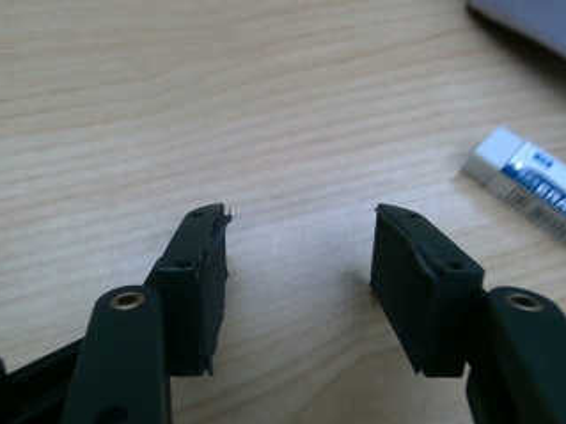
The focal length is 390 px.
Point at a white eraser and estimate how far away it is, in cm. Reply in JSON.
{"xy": [545, 190], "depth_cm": 11.6}
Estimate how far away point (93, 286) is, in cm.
10.8
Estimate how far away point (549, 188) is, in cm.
11.6
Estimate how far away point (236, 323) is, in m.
0.105
